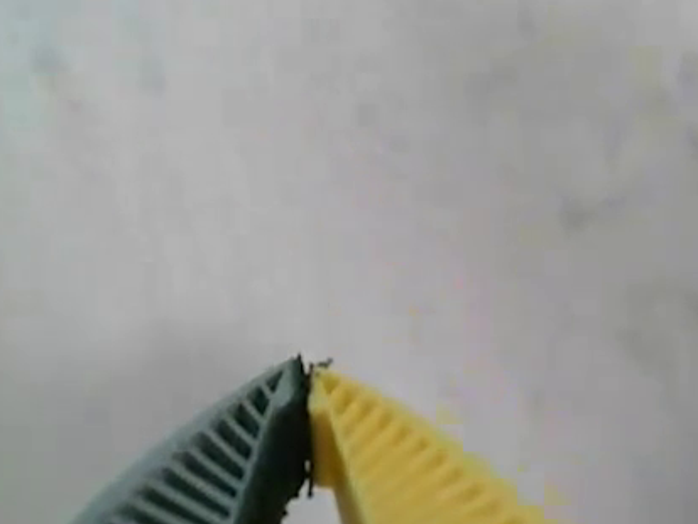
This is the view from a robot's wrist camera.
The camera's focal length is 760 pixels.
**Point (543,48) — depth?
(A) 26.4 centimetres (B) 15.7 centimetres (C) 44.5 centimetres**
(B) 15.7 centimetres

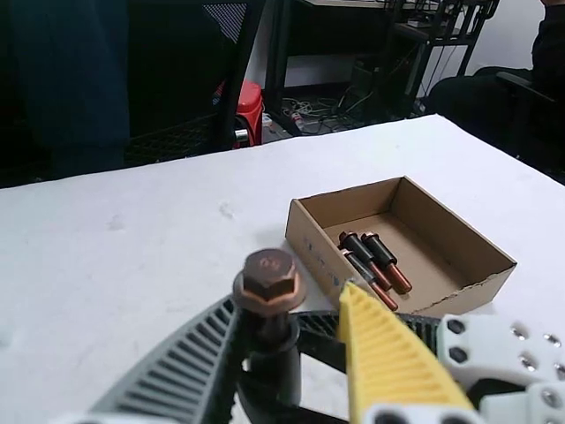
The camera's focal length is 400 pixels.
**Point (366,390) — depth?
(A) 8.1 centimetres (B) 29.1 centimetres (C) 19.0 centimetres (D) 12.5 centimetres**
(A) 8.1 centimetres

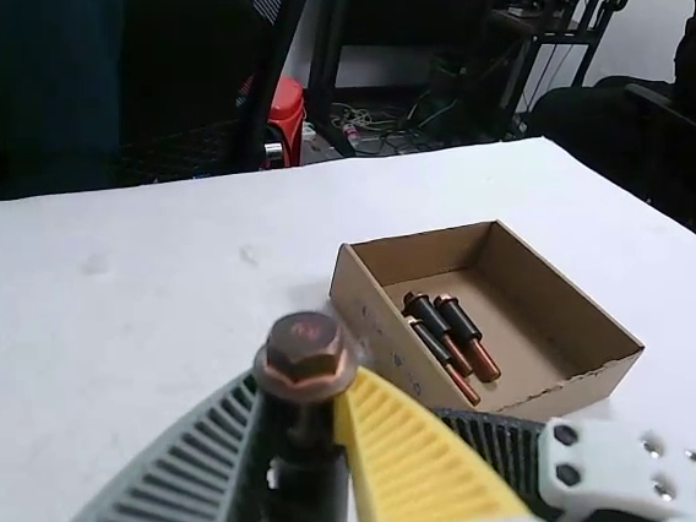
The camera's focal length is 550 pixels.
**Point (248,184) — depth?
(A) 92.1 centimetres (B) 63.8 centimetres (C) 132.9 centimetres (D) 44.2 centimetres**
(B) 63.8 centimetres

